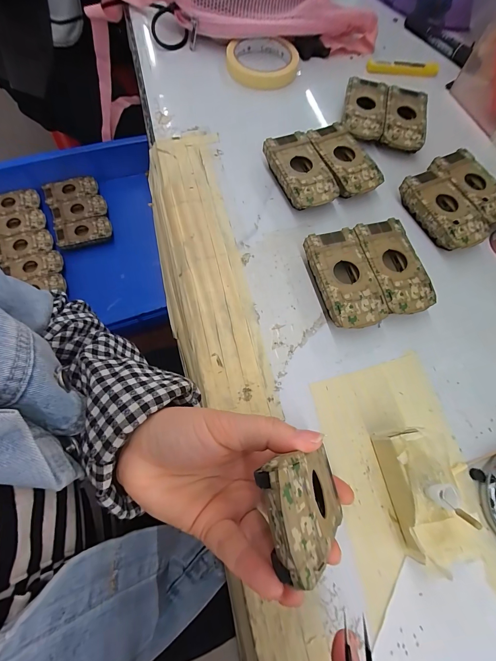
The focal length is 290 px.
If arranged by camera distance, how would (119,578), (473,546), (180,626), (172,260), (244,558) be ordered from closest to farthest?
(244,558) → (473,546) → (119,578) → (172,260) → (180,626)

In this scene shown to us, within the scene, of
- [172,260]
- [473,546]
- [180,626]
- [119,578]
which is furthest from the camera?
[180,626]

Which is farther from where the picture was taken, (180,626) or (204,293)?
(180,626)

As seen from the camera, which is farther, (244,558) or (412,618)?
(412,618)

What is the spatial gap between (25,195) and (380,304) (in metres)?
0.673

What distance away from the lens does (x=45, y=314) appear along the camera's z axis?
268mm

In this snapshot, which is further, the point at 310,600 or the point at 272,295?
the point at 272,295

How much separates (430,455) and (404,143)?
343 millimetres

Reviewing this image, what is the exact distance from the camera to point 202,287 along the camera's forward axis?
0.879 feet

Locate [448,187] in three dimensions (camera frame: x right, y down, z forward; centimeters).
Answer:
(21.5, -15.3, 30.8)

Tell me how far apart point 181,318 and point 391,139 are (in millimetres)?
324

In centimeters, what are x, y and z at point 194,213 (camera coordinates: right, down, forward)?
(-5.6, -12.1, 29.9)

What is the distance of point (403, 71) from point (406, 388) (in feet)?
1.526

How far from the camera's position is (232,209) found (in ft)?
1.021

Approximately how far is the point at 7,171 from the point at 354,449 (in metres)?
0.716

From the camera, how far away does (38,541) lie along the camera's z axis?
163 mm

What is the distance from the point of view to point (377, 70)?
0.412 m

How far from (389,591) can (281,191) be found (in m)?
0.368

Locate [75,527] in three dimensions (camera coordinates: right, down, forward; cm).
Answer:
(-11.6, 13.3, 19.3)

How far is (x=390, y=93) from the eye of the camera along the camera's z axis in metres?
0.359

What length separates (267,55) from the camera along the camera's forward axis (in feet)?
1.388

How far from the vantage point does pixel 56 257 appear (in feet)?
1.716

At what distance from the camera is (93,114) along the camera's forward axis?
2.251 ft
